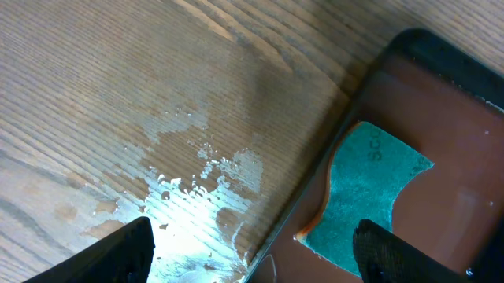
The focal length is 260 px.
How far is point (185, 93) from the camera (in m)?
0.235
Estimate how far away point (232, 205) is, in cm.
23.9
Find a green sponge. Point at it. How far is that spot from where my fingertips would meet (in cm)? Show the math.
Where the fingertips would meet: pixel (251, 232), depth ~ 9.5 cm
Green sponge: pixel (376, 164), depth ~ 20.6 cm
Forward = object depth - fingertip depth = 20.6 - 9.5 = 11.1 cm
Right of the fingertips ~ 10.0 cm
Down from the fingertips ~ -1.5 cm
Total distance = sqrt(forward**2 + right**2 + down**2) = sqrt(11.1**2 + 10.0**2 + (-1.5)**2) = 15.0 cm
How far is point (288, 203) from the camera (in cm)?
24.0
